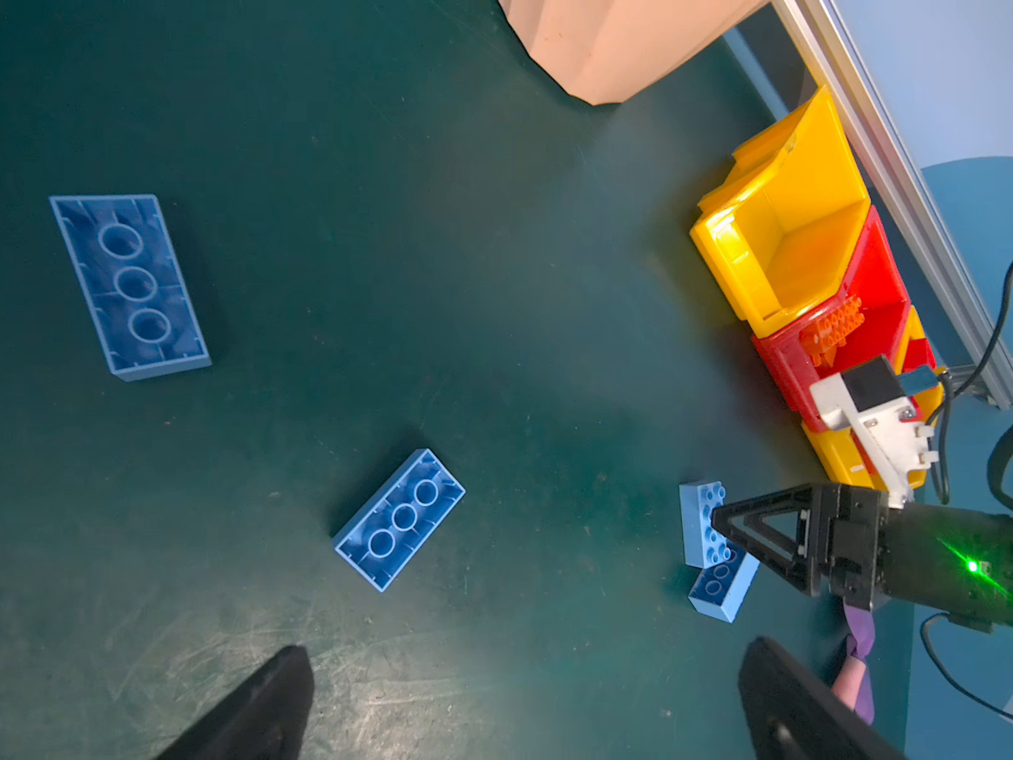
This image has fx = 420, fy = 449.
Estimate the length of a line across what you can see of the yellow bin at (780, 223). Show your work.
True size ~ 15.9 cm
Edges: (744, 144), (837, 288)
Size in the image = sqrt((837 - 744)**2 + (288 - 144)**2) = 171 px
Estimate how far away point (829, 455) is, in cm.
44.7
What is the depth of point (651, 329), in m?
0.36
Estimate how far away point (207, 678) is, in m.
0.19
